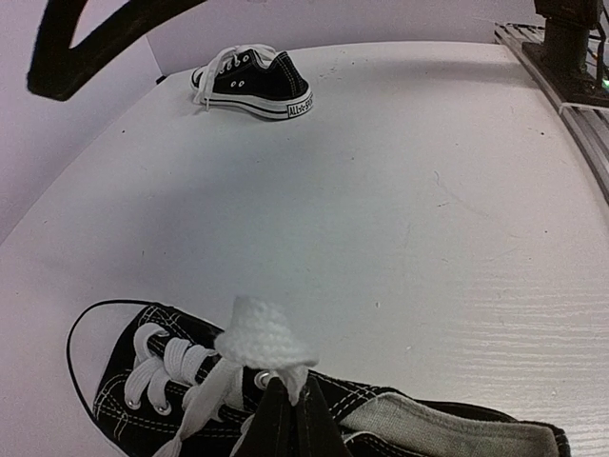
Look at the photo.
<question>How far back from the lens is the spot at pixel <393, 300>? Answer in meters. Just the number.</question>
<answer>0.174</answer>
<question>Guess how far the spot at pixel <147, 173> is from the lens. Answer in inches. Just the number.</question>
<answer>13.7</answer>
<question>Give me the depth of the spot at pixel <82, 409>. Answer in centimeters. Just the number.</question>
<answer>15.9</answer>
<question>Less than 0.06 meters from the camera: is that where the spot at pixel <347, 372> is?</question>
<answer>No</answer>
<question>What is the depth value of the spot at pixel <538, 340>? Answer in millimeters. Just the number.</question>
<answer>132</answer>
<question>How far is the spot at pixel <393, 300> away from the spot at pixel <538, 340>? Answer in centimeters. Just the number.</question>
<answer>8.8</answer>
